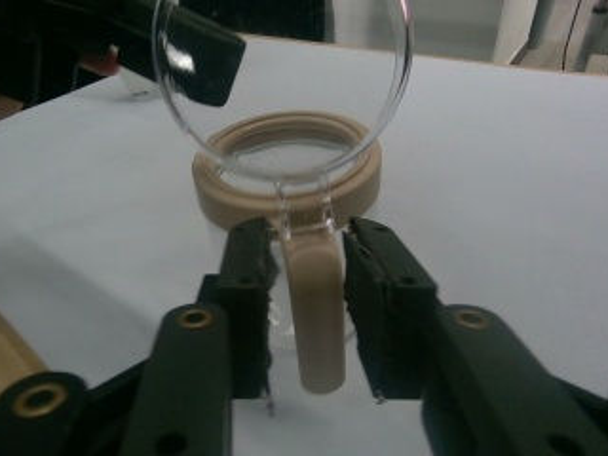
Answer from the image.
the depth at the spot at (139, 282)? Give it in centimetres. -> 25.3
the depth at the spot at (27, 312)? Give it in centimetres. -> 23.8
the depth at the spot at (411, 341)? Give it in centimetres. -> 7.7
the depth at the spot at (42, 177)? Give it in centimetres. -> 35.3
